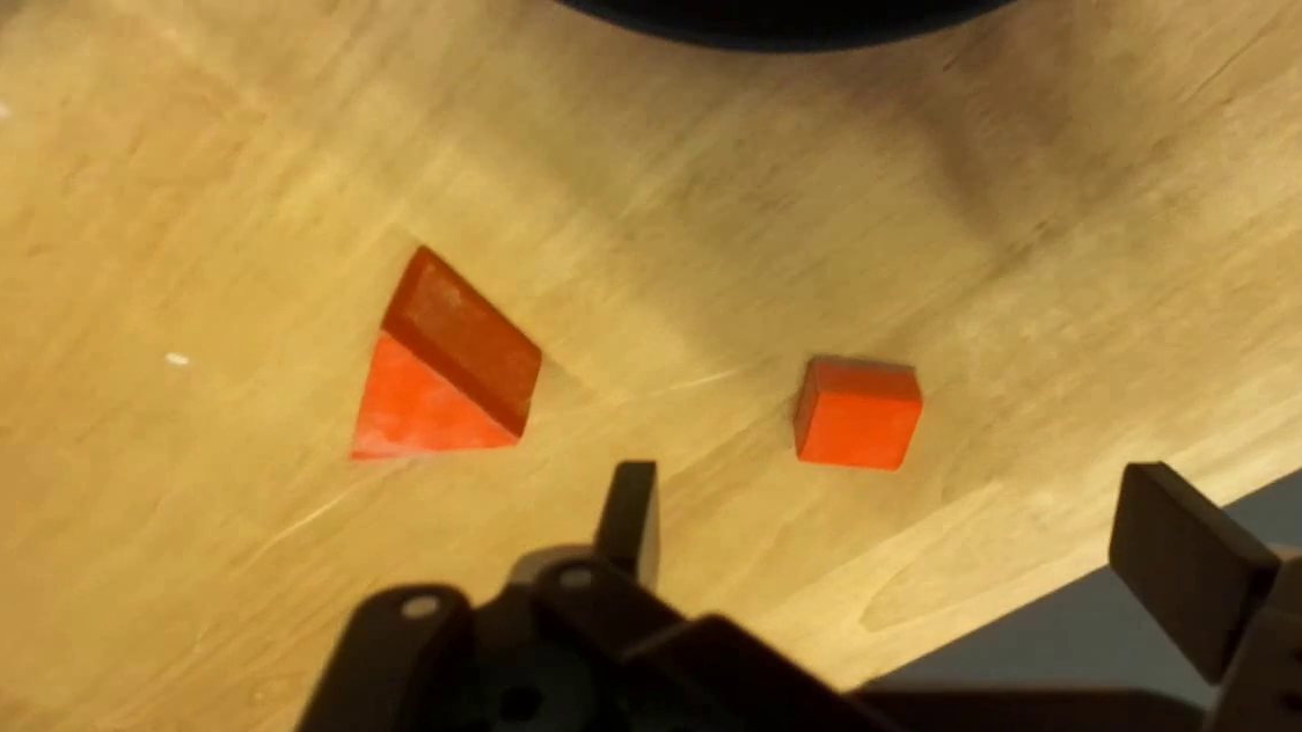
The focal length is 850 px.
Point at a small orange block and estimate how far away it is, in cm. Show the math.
Location: (857, 418)
Endpoints: (852, 466), (863, 359)
Span in pixels = √((863 - 852)² + (466 - 359)²) = 108 px
Actual span ≈ 3.3 cm
Distance from the camera = focal length · actual span / span in pixels = 850 · 3.3 / 108 = 26.0 cm
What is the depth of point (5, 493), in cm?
27.9
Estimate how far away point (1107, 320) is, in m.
0.254
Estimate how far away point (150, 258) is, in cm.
22.7
